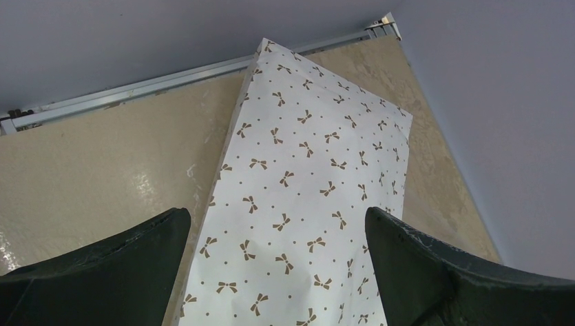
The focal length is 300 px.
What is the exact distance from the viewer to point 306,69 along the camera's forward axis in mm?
355

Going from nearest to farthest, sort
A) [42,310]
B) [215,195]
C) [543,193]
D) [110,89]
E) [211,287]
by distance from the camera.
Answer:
[42,310] < [211,287] < [215,195] < [110,89] < [543,193]

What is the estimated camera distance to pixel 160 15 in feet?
1.06

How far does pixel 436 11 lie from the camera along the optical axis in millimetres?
539

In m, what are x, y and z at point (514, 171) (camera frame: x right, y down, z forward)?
(0.407, 0.016, 0.520)

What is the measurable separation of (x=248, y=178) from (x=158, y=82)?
232 millimetres

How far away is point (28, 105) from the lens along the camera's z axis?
0.36 m

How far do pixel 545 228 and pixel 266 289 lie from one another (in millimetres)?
535

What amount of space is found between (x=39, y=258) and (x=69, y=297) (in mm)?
321

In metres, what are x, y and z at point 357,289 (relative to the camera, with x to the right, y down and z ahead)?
(0.069, 0.125, 0.290)

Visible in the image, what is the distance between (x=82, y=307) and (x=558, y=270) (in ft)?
2.33

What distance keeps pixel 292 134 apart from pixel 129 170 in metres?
0.20

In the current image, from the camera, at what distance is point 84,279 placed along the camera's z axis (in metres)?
0.08

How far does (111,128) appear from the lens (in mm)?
360

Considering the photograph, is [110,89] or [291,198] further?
[110,89]

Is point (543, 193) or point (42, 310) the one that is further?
point (543, 193)

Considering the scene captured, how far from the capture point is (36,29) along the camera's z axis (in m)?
0.27

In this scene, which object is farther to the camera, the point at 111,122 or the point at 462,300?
the point at 111,122

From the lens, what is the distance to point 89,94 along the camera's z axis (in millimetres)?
399

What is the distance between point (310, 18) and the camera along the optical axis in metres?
0.48

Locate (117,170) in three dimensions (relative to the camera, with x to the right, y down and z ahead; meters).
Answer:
(-0.202, 0.009, 0.352)

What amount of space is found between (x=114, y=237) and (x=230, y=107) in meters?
0.34

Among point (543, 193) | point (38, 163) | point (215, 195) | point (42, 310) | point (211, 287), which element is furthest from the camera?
point (543, 193)
